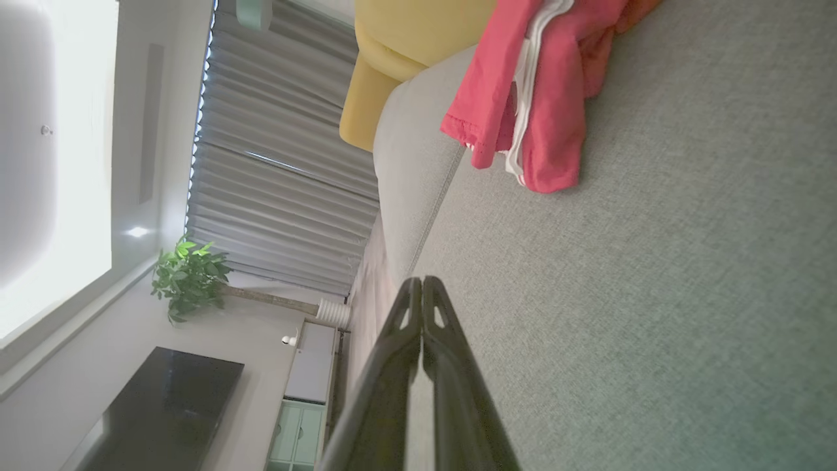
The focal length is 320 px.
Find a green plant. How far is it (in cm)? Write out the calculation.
Location: (186, 275)
Endpoints: (172, 251), (210, 306)
Apparent size = √((210 - 172)² + (306 - 251)²) = 67 px
Real size ≈ 65.6 cm
Distance from the camera = focal length · real size / apparent size = 320 · 65.6 / 67 = 313.3 cm
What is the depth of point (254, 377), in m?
2.75
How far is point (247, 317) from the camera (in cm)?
332.9
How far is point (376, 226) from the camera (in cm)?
384.8
